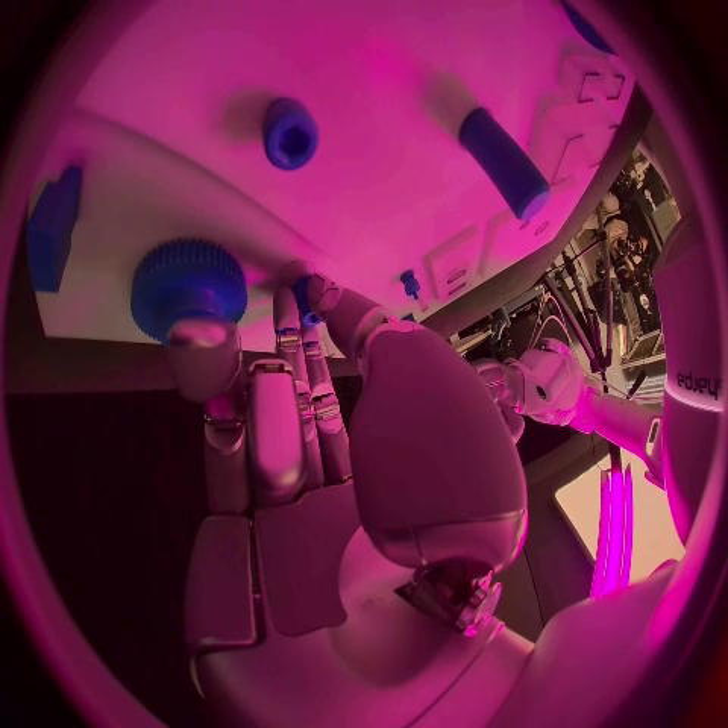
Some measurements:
I want to know how far the point at 404,313 is from the camera. No need to be exact. Tell me briefly.
Close to 26 cm.
How far does the point at 473,220 lie from the point of view of this shot? No need to be exact. Tell me briefly.
Roughly 13 cm from the viewpoint.
Less than 9 cm from the camera: is that where the point at 266,302 is?
No.
In the actual world, the point at 199,182 is how far from the point at 266,302? No need to be exact. Tell me briefly.
The distance is about 8 cm.
